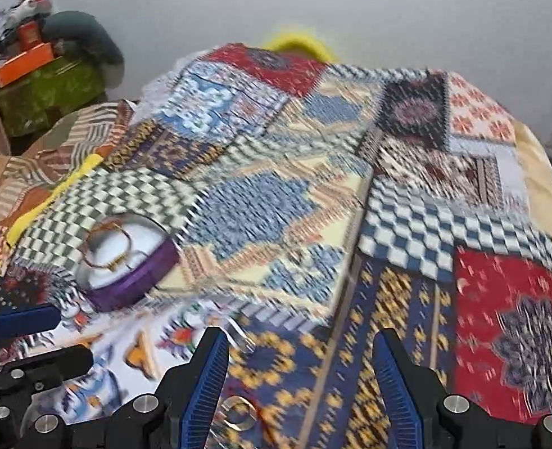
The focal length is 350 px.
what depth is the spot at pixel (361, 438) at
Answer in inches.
Close to 6.4 in.
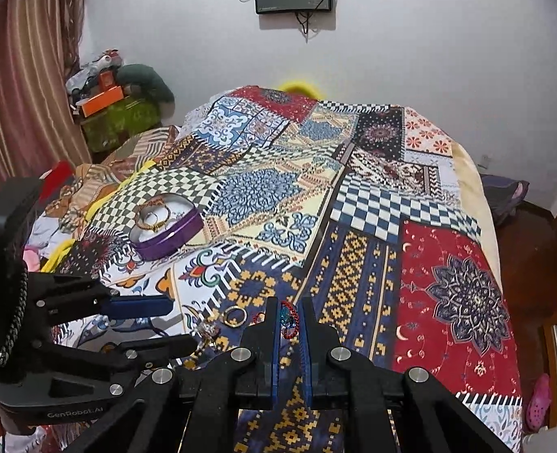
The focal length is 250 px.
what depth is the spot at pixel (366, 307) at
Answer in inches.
Close to 8.0 in.
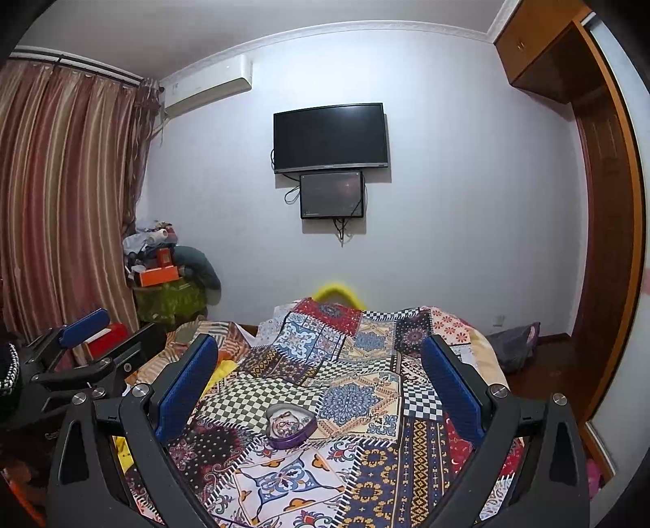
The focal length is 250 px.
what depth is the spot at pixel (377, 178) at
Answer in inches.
Close to 58.6 in.
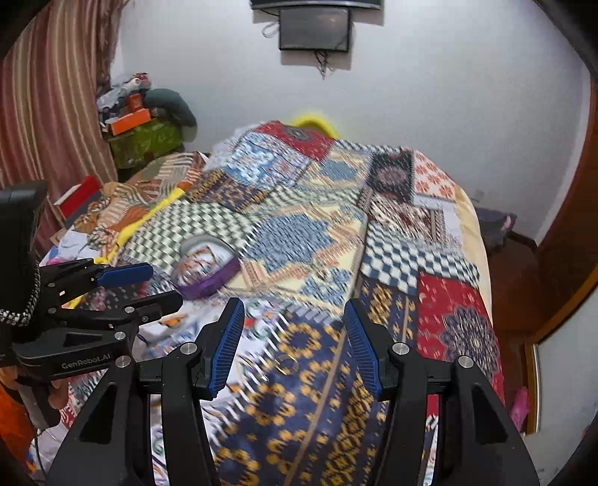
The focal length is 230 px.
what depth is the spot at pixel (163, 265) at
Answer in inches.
Close to 13.1 in.
